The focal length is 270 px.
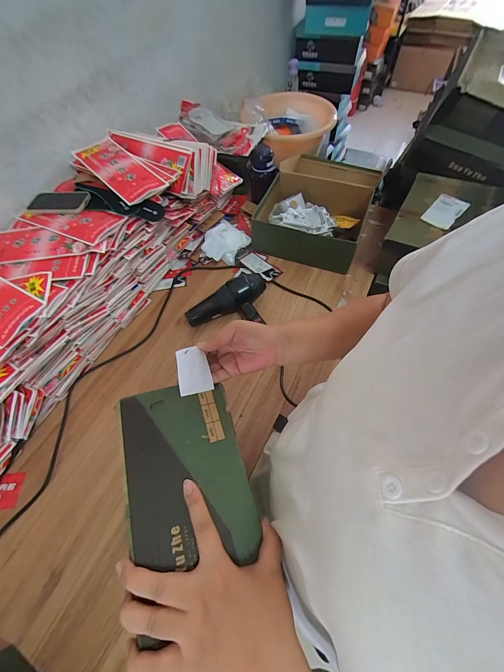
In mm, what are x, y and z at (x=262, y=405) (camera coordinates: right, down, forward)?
(26, 170, 652)

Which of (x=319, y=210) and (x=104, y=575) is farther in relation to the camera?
(x=319, y=210)

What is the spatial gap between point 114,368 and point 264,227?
0.586m

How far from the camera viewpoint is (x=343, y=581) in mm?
166

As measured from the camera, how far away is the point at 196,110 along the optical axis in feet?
3.371

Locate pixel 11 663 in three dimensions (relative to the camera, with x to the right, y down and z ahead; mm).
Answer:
(-400, 546, 443)

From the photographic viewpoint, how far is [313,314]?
780mm

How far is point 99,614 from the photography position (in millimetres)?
483

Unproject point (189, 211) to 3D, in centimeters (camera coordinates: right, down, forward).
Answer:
(-19.6, -39.2, 83.5)

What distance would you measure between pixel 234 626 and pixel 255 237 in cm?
83.3

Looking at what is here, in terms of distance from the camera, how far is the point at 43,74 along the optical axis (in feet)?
2.117

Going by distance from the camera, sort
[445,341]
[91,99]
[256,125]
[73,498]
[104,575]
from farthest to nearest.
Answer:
[256,125] > [91,99] > [73,498] > [104,575] > [445,341]

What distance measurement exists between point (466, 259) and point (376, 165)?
2.046 m

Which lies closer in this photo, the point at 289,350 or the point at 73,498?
the point at 289,350

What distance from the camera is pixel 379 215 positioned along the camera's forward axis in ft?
3.153

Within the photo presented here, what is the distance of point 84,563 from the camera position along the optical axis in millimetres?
522

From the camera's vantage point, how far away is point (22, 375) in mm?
575

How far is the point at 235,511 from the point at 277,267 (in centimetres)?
72.2

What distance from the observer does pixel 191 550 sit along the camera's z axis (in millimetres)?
258

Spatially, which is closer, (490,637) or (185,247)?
(490,637)

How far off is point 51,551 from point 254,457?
17.36 inches

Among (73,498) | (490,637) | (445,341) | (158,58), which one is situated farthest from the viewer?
(158,58)

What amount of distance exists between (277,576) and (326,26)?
7.345 ft
